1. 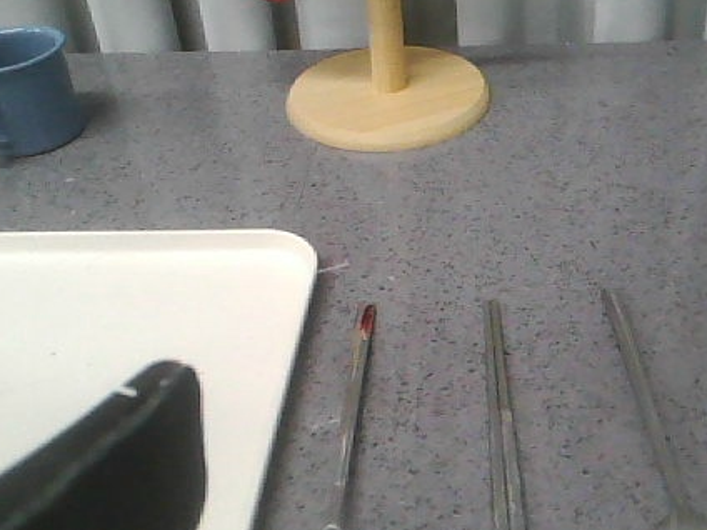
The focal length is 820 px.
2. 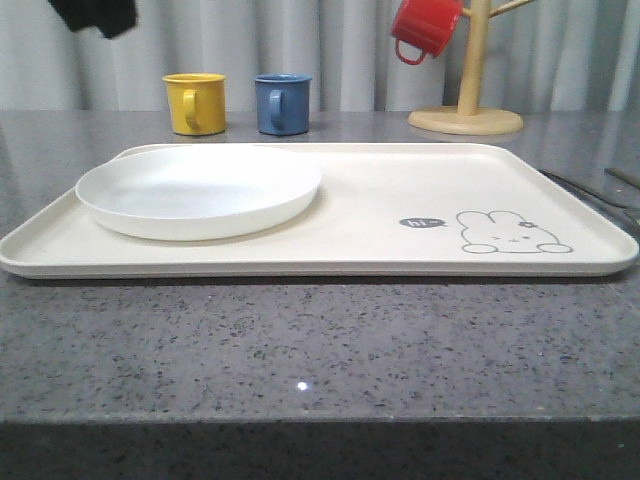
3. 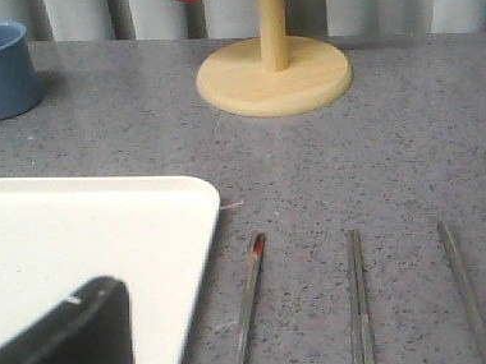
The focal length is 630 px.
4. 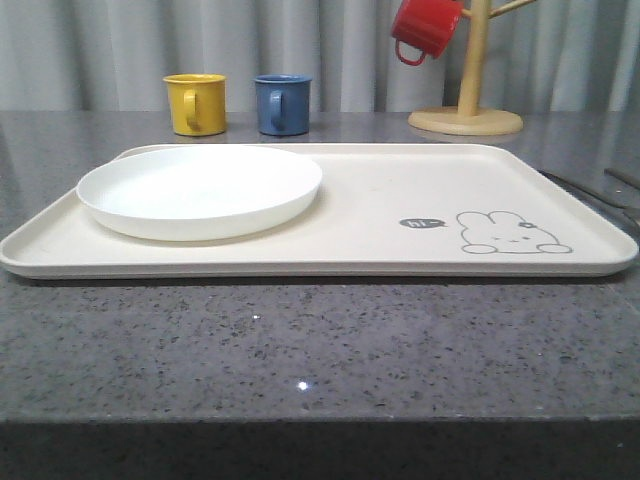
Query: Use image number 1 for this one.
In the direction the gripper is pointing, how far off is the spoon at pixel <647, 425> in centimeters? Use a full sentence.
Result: Moving straight along its axis, the tool tip reaches the level of the spoon at pixel <647, 425> after 19.6 centimeters.
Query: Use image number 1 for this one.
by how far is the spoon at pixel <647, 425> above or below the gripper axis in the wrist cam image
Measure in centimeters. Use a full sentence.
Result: In end-effector coordinates, the vertical delta from the gripper's pointing axis to the spoon at pixel <647, 425> is 14.6 centimeters down.
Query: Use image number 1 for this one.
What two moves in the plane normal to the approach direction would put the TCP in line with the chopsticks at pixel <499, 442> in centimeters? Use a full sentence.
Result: The end effector points straight at the chopsticks at pixel <499, 442> after shifting 1.7 centimeters to the right and 15.1 centimeters down.
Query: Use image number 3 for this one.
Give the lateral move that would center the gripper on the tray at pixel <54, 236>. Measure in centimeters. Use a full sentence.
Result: Seen from the wrist camera, the tray at pixel <54, 236> is offset from the fingertips by 18.3 centimeters to the left.
